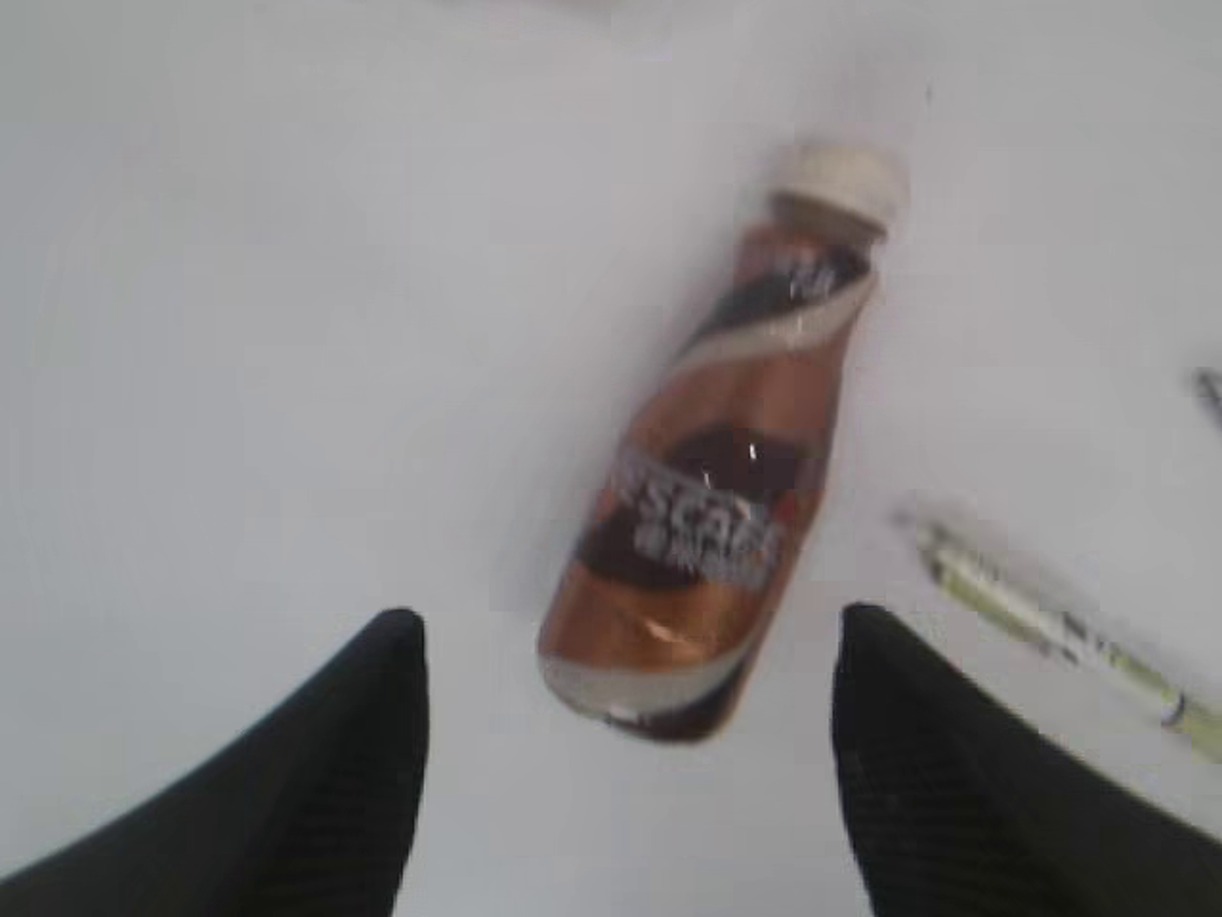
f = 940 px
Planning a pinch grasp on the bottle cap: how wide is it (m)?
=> 0.017 meters
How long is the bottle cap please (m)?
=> 0.033 meters
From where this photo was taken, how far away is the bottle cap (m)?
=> 0.236 meters
